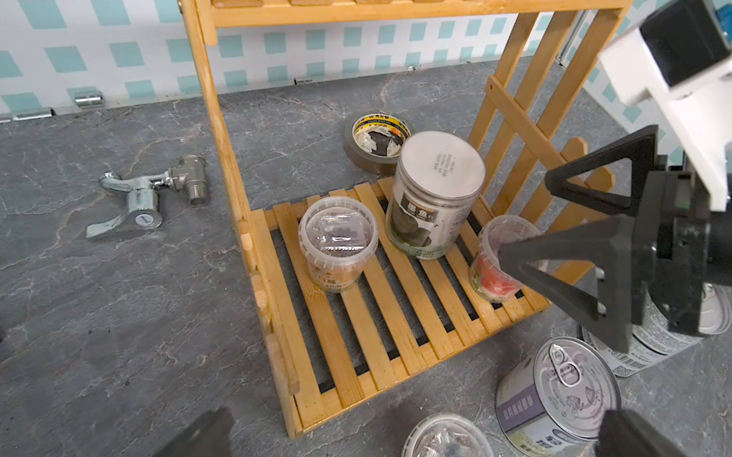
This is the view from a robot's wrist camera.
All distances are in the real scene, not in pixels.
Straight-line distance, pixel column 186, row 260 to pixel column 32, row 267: 12.4 cm.
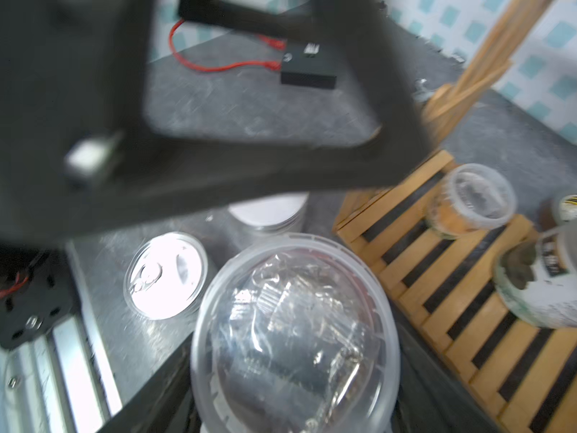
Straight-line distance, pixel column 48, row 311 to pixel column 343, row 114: 46.1 cm.
